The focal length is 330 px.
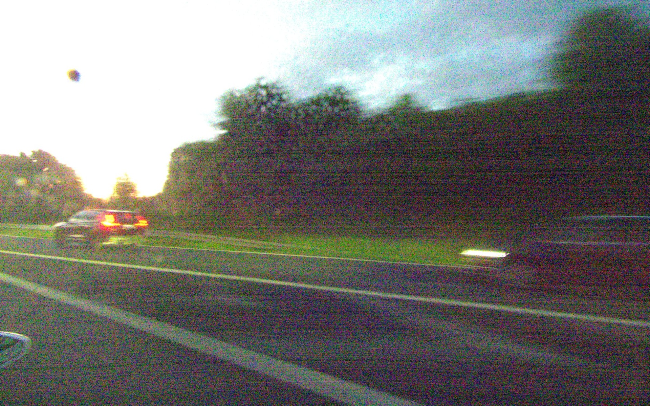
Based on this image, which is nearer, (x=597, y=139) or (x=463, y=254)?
(x=463, y=254)

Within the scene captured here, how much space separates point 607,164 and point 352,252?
11362 millimetres

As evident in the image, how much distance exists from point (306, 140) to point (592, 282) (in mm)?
17041

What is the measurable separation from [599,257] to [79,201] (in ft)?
234

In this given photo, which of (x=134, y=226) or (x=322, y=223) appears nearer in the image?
(x=134, y=226)

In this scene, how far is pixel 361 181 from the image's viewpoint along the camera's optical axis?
17.9 metres

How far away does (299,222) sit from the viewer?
720 inches

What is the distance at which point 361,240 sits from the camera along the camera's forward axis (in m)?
14.8

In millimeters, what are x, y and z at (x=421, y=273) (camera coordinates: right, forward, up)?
(2481, 8599, -1598)

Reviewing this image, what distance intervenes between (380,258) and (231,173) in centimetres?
1366

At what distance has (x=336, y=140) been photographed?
2028 cm

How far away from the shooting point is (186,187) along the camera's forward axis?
2568 centimetres

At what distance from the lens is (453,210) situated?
15.7 metres

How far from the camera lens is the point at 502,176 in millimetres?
14787

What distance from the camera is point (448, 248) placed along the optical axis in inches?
504

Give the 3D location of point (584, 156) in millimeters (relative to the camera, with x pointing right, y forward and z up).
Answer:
(10957, 14036, 2140)

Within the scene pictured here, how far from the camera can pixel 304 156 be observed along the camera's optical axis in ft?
66.6

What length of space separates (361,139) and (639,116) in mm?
12402

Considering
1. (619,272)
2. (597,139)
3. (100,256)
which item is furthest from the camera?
(597,139)

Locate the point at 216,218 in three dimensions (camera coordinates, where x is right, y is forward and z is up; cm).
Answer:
(-691, 2099, -53)

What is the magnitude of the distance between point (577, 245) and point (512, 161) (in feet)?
31.6

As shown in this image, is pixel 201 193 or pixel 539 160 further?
pixel 201 193

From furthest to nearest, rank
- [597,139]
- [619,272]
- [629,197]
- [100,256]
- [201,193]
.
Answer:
[201,193] → [597,139] → [629,197] → [100,256] → [619,272]
